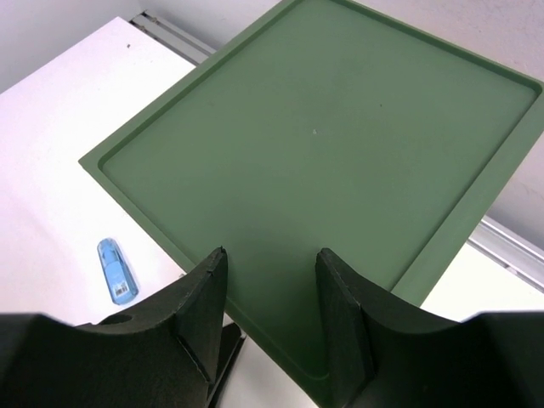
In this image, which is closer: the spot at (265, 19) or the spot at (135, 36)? spot at (265, 19)
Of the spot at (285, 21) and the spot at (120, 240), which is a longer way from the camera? spot at (120, 240)
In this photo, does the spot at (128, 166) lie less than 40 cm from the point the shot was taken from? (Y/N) Y
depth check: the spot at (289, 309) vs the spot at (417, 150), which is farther spot at (417, 150)
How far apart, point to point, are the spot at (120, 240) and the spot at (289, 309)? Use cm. 33.0
